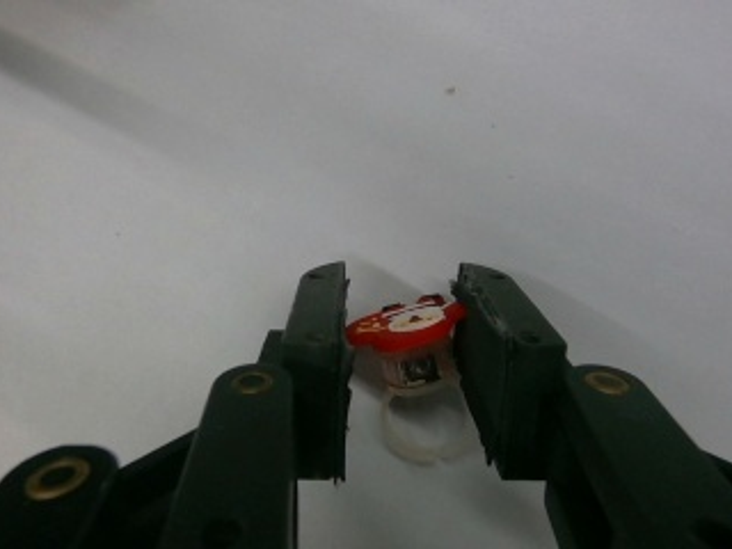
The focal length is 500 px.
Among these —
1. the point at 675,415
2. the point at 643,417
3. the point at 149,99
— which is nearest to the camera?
the point at 643,417

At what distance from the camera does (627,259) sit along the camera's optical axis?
0.110m

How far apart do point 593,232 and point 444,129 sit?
0.041m

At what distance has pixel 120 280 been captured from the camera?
118mm

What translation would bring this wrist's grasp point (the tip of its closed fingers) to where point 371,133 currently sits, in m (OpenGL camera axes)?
(-0.006, 0.040, -0.007)

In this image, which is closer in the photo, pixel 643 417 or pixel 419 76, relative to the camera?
pixel 643 417

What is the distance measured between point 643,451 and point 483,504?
2.28 inches

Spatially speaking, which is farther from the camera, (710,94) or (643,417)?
(710,94)

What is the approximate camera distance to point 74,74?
0.128m

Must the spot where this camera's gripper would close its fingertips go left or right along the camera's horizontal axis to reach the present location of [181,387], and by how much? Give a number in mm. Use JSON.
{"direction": "left", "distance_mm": 49}

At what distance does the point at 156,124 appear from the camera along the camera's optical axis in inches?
4.88

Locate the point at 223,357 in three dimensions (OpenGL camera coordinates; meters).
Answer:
(-0.032, -0.019, -0.113)

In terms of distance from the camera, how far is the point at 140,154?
0.403 feet

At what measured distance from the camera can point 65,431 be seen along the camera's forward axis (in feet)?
0.368

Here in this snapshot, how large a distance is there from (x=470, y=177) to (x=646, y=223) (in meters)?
0.040

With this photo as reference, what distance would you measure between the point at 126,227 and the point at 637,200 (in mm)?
119

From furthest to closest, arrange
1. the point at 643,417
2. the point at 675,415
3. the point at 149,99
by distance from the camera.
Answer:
the point at 149,99 > the point at 675,415 > the point at 643,417

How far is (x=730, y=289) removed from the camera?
10.7 centimetres

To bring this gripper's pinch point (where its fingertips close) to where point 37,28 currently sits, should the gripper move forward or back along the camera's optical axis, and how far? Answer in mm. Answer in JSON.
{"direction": "forward", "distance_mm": 19}

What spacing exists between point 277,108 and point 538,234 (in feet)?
0.227

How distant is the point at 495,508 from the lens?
0.103 meters

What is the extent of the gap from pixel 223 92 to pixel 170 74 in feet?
0.050

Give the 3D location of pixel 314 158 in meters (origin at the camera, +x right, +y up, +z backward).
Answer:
(-0.012, 0.028, -0.119)

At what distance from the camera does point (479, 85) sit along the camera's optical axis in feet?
0.392

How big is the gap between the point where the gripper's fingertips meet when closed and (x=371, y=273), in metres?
0.009

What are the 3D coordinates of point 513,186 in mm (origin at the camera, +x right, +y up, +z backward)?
(34, 20, -115)
